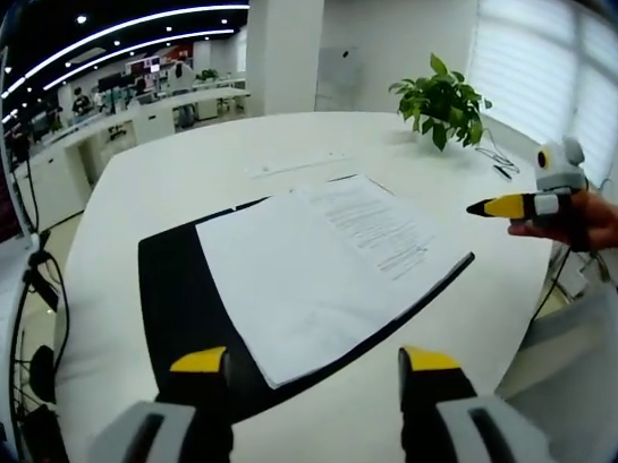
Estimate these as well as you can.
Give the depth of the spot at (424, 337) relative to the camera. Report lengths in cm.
That's 23.6 cm.
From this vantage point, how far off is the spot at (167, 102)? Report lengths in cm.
The camera is 195.8 cm from the spot at (167, 102).
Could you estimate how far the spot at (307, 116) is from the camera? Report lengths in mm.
1061 mm from the camera.
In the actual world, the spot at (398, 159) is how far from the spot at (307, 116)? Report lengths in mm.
It comes to 587 mm.
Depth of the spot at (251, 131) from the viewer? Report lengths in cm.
81.2 cm.
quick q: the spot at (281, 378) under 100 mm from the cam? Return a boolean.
false
